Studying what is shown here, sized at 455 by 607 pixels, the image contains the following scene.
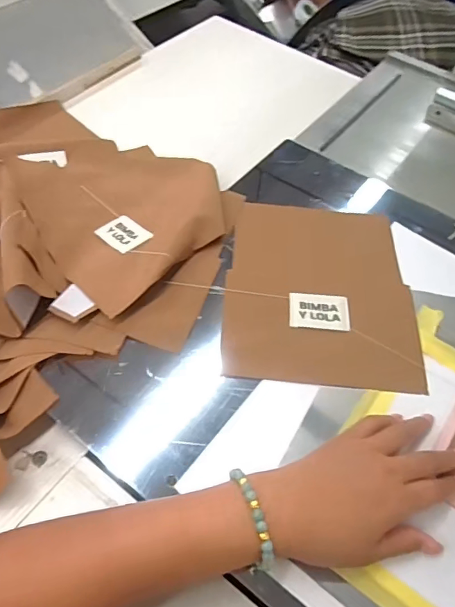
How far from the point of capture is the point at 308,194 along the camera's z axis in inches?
23.01

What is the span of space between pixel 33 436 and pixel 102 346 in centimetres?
9.5

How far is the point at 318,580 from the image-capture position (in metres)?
0.33

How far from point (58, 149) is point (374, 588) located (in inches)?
22.19

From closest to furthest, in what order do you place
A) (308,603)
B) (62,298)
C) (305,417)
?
1. (308,603)
2. (305,417)
3. (62,298)

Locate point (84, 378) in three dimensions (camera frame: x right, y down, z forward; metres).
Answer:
(-0.125, 0.065, 0.406)

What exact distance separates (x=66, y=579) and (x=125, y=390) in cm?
15.3

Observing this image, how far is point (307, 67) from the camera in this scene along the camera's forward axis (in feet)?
2.52

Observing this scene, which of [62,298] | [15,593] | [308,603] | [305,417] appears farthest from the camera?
[62,298]

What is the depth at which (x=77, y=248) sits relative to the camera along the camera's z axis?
495mm

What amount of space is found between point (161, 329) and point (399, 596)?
0.28 m

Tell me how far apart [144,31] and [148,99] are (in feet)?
1.58

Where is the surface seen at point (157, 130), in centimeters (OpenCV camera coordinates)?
(-9.8, -24.3, 65.2)

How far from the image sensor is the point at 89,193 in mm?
536

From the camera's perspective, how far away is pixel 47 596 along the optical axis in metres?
0.28

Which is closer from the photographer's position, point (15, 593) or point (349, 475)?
point (15, 593)

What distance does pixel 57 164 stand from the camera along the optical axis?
0.57m

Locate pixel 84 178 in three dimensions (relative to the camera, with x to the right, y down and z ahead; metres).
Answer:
(-0.170, -0.149, 0.552)

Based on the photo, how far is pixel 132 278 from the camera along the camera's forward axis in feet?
1.50

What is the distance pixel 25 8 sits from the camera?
932 mm

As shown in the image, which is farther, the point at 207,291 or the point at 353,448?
the point at 207,291

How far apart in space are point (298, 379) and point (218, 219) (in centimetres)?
19.7
